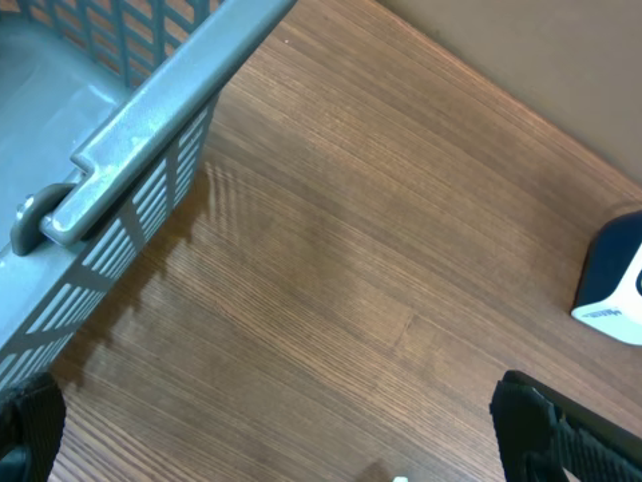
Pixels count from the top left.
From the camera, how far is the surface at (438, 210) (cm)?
46.0 centimeters
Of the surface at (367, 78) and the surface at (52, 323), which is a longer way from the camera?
The surface at (367, 78)
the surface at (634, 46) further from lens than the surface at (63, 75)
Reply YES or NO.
YES
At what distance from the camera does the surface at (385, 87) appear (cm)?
47.5 centimeters
